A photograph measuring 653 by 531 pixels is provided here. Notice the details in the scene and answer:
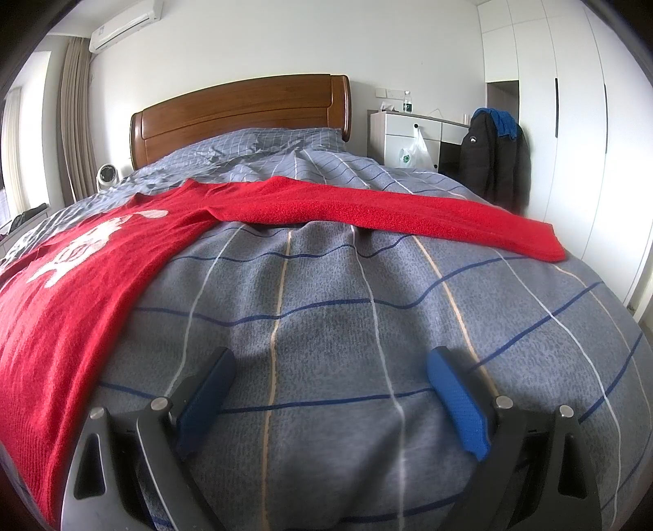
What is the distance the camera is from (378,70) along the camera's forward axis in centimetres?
142.3

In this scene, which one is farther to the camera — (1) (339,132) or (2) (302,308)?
(1) (339,132)

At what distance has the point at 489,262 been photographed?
13.2 centimetres

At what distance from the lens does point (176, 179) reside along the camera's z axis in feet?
2.107

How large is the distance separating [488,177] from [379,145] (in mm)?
755

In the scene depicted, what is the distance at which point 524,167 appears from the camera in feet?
4.376

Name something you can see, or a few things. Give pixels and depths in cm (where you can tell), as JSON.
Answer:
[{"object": "sweater", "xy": [82, 286]}, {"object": "bed", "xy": [327, 327], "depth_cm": 11.3}]

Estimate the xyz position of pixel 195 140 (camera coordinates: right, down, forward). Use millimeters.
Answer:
(-979, -1001, 1432)

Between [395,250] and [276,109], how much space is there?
5.826ft

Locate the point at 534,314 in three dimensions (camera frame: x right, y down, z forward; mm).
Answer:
(103, 18, 96)

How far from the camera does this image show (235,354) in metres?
0.102

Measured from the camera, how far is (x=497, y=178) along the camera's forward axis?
4.338ft

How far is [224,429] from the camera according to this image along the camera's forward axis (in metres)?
0.073

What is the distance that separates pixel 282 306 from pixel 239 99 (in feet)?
6.214

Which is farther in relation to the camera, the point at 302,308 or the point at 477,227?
the point at 477,227

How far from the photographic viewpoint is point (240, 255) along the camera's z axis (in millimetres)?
166
